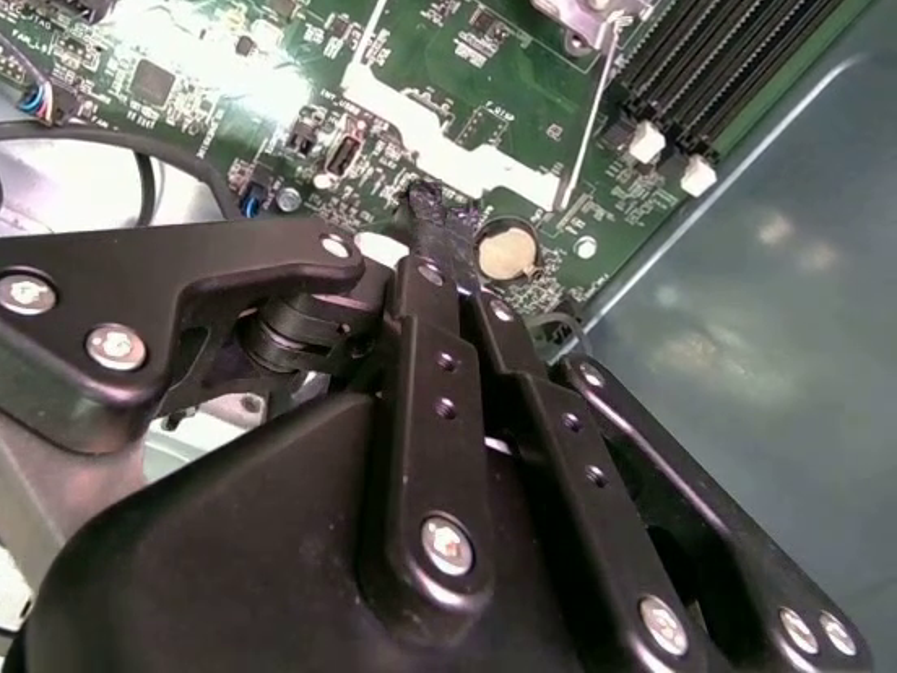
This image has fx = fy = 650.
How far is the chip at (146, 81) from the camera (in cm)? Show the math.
Actual size ~ 1.1 cm
Opposite edges: (134, 76), (169, 92)
Size in the image = sqrt((169 - 134)**2 + (92 - 76)**2) = 38 px
Distance = focal length * actual size / size in the image = 650 * 1.1 / 38 = 18.8 cm
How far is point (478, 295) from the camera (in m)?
0.13
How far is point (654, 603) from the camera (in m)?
0.07
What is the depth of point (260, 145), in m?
0.20
